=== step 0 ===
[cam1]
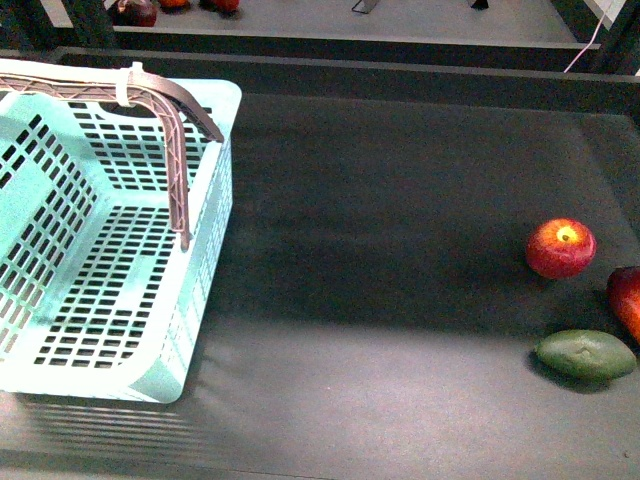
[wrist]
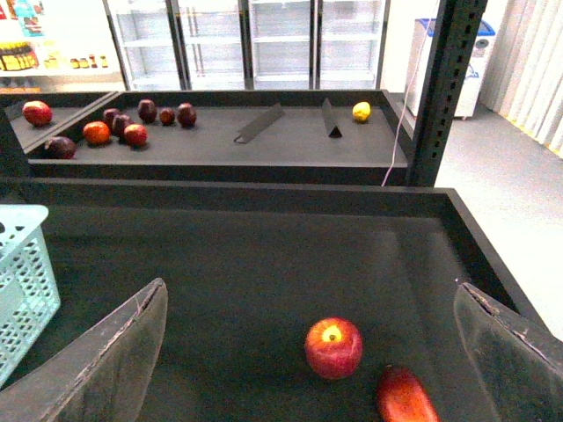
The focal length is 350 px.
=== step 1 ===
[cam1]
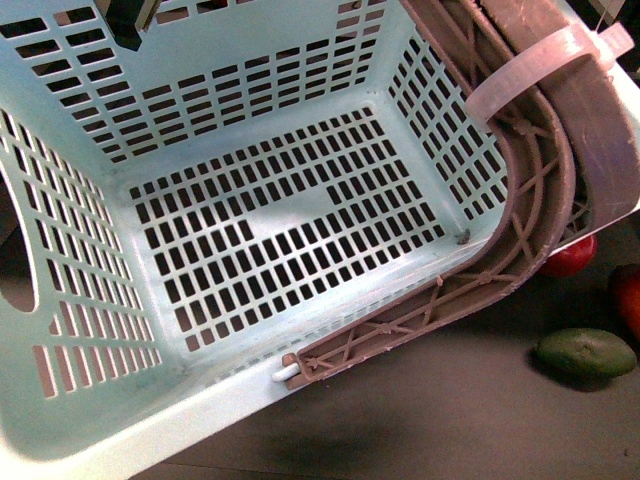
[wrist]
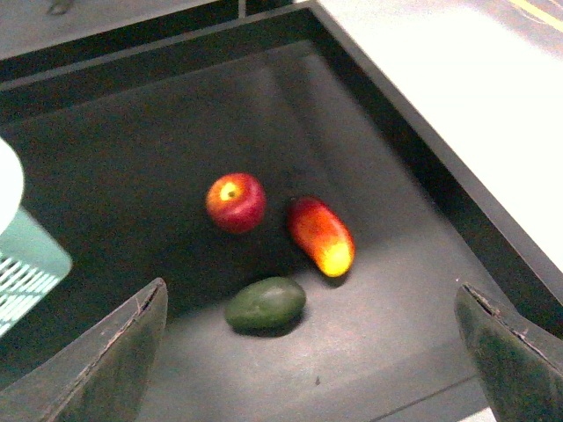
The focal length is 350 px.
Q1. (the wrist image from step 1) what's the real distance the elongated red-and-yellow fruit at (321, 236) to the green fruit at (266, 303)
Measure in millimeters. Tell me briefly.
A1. Around 110mm.

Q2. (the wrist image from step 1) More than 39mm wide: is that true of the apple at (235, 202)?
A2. Yes.

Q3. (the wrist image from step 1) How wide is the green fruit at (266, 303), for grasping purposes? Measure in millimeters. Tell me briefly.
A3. It measures about 52mm.

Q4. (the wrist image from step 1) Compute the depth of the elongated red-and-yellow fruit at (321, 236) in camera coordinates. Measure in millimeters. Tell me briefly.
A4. Its depth is about 434mm.

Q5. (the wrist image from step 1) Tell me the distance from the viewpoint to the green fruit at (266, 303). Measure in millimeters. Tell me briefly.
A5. I'd estimate 380mm.

